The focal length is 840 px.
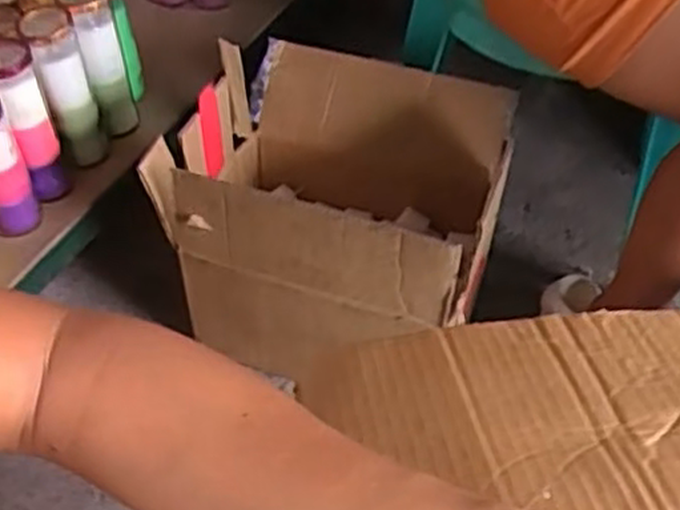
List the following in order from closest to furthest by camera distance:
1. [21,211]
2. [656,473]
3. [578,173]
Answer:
[656,473]
[21,211]
[578,173]

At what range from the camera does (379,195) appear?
1248mm

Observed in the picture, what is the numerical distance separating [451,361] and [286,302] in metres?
0.67

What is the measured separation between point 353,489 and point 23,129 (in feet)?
3.27

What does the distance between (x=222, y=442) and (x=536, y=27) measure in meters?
0.84

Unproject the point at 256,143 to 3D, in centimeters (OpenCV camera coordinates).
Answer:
(-12.9, -16.4, 130.2)

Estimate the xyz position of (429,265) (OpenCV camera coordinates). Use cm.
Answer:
(10.0, 1.5, 96.0)

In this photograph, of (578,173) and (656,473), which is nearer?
(656,473)

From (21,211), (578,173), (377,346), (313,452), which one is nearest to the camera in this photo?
(313,452)

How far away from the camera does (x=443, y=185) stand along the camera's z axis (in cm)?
121.1

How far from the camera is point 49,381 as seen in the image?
0.33 metres

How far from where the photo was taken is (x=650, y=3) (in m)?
0.93

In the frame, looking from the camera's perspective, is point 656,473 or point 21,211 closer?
point 656,473

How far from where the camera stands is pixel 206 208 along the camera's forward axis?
3.405ft

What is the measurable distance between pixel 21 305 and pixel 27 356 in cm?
2.7

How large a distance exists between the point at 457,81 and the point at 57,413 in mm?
973

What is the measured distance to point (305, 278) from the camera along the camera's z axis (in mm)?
1051

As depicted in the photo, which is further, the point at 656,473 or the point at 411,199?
the point at 411,199

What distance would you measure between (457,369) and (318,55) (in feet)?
2.96

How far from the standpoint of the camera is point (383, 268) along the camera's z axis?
3.229 ft

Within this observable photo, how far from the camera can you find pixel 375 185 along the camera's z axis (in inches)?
48.97

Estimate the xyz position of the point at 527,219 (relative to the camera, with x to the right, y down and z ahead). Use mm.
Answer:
(324, -57, 1487)

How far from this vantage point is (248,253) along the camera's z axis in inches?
42.05
